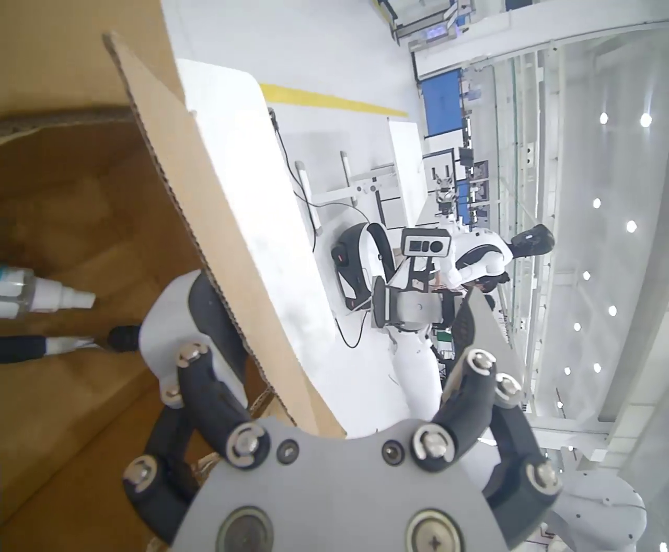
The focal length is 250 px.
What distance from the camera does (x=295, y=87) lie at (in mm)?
1663

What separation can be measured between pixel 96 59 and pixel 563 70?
9342 millimetres

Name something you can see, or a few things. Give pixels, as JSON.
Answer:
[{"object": "clear spray bottle", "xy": [47, 297]}]

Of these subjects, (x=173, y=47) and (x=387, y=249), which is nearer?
(x=173, y=47)

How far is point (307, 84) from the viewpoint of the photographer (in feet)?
5.874

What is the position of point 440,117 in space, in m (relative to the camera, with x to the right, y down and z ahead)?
(2.719, -4.360, 6.740)

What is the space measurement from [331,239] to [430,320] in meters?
1.707

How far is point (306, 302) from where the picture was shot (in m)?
0.555

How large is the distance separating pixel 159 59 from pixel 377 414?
3.082 metres

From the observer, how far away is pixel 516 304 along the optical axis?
8.456m

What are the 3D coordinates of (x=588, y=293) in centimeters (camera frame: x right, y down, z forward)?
(754.2, 54.3, 721.2)

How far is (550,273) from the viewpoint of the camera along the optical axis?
7.517m

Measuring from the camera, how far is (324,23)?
2065mm

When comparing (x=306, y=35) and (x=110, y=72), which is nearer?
(x=110, y=72)

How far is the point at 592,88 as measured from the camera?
542.6 centimetres

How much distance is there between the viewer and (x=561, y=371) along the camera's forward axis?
27.093 ft

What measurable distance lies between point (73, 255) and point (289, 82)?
187.5 centimetres

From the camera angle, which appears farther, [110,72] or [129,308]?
[129,308]
